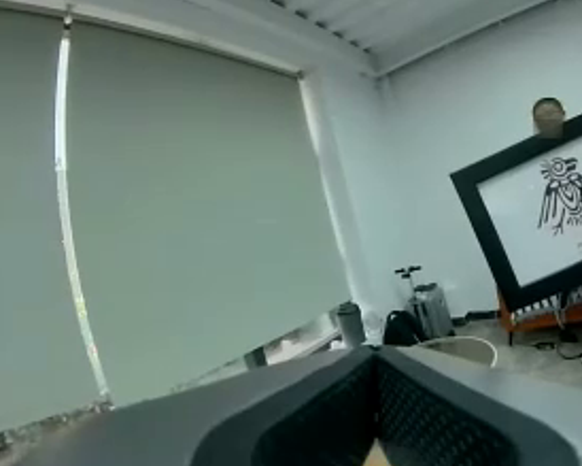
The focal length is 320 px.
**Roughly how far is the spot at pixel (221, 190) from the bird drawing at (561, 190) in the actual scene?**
Estimated: 1.86 metres.

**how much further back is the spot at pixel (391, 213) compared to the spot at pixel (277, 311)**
The spot at pixel (391, 213) sits 0.75 metres further back.

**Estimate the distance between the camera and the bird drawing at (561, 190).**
I'd say 0.17 metres.

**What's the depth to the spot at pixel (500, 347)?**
Estimated at 2.07 metres.

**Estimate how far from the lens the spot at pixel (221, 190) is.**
Estimated at 1.92 metres.

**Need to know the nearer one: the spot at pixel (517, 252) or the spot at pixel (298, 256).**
That would be the spot at pixel (517, 252).

